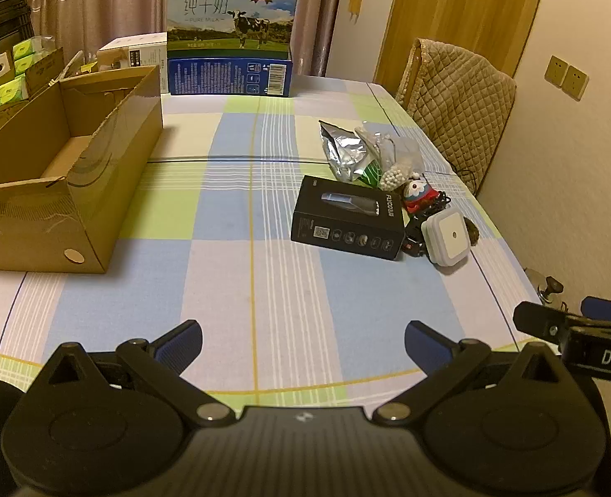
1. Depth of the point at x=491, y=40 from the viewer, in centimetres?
approx. 69.3 centimetres
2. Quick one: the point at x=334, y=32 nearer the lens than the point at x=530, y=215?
no
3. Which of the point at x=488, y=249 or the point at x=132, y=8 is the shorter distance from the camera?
the point at x=488, y=249
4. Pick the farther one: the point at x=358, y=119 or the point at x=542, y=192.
the point at x=542, y=192
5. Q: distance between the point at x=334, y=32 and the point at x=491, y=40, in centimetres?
approx. 85.5 centimetres
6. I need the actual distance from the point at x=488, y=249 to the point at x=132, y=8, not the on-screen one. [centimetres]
approx. 187.7 centimetres
